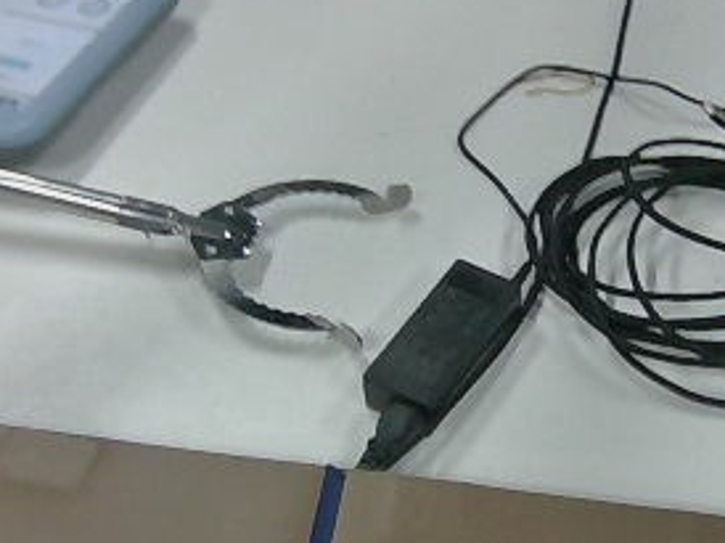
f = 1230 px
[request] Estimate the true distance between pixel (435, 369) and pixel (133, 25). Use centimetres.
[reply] 37.7 cm.
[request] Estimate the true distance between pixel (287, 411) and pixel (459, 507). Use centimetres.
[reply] 16.5 cm.
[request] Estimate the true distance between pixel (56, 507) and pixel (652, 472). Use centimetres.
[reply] 30.3 cm.
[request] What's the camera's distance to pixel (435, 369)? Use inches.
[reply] 26.4 in.
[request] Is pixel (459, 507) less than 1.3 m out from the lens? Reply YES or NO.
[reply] YES.
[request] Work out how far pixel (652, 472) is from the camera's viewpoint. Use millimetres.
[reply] 651 mm.
